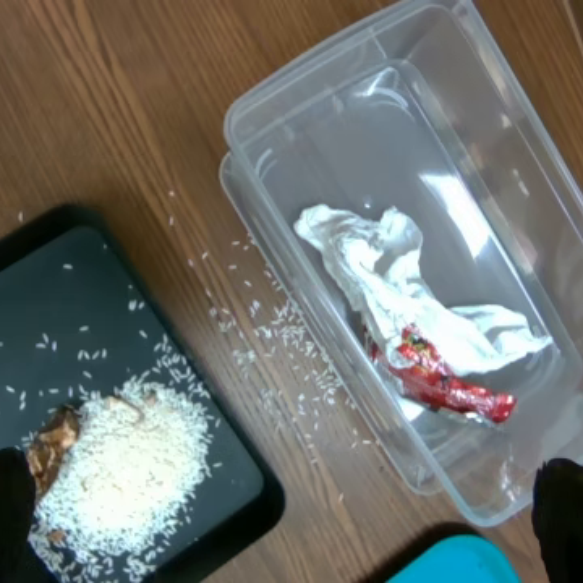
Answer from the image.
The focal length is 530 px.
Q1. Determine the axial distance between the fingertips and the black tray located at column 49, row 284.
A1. 27.5 cm.

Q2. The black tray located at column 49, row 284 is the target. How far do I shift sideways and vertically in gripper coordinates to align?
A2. 17.4 cm left, 9.0 cm down.

